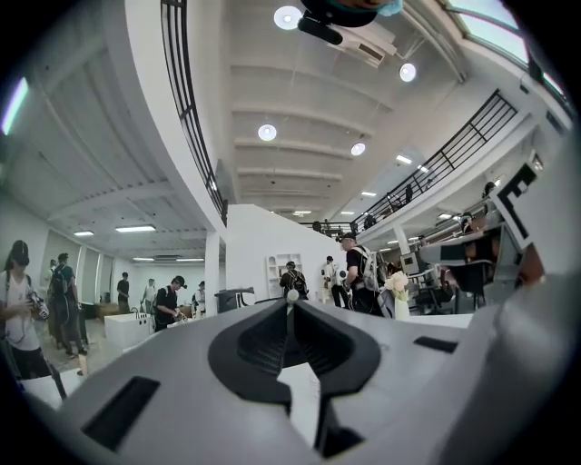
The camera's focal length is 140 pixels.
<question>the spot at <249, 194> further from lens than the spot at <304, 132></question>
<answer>Yes.</answer>
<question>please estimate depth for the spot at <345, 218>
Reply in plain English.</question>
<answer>The spot at <345, 218> sits about 36.2 ft away.</answer>
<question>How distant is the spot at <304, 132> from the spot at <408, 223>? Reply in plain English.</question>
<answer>19.4 ft</answer>
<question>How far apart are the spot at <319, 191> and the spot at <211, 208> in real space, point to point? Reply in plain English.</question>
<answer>About 24.1 ft, straight-line.</answer>
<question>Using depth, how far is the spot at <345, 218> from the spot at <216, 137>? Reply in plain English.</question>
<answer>Around 34.2 ft.</answer>
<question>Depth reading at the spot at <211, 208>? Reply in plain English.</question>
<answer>The camera is 8.8 ft from the spot at <211, 208>.</answer>
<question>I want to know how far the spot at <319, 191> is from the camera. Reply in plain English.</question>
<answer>Looks like 28.7 ft.</answer>
